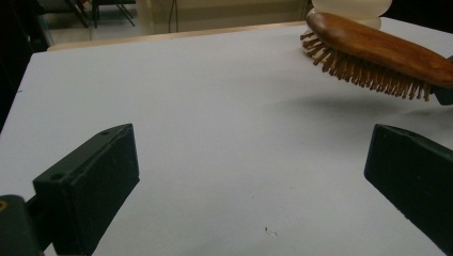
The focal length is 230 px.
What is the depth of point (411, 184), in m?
0.07
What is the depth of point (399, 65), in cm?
18.1
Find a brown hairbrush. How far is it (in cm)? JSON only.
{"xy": [386, 64], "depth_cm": 18.4}
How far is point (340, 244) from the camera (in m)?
0.13
